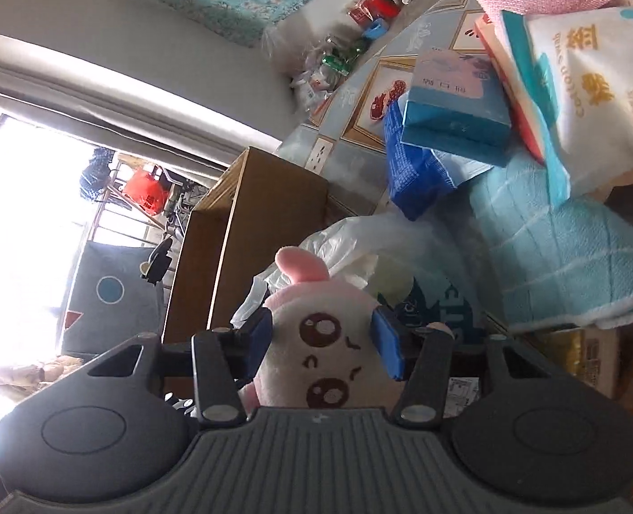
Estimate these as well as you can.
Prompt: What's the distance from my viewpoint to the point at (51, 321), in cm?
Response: 216.0 cm

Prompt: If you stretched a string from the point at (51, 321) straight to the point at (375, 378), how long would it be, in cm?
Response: 309.5 cm

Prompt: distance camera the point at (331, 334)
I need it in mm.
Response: 126 mm

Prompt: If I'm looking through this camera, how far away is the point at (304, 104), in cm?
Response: 174.0 cm

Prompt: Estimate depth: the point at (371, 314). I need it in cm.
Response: 12.6 cm

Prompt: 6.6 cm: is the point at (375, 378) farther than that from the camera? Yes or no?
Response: yes

